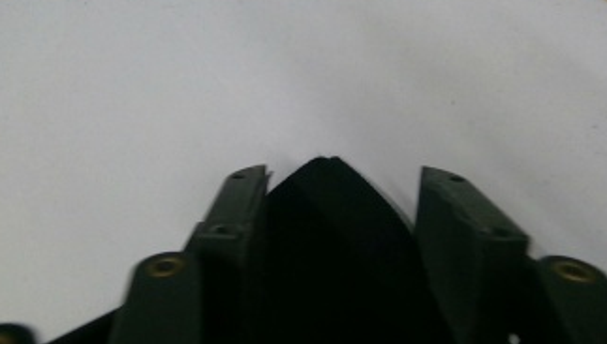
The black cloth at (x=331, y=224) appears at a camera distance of 9 cm.
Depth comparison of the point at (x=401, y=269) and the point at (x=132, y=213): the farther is the point at (x=132, y=213).
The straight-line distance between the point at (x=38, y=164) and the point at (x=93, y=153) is 2 cm.
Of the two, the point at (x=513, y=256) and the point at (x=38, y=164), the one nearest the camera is the point at (x=513, y=256).
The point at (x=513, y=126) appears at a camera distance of 12 cm.
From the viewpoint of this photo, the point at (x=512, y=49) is 13 cm away.
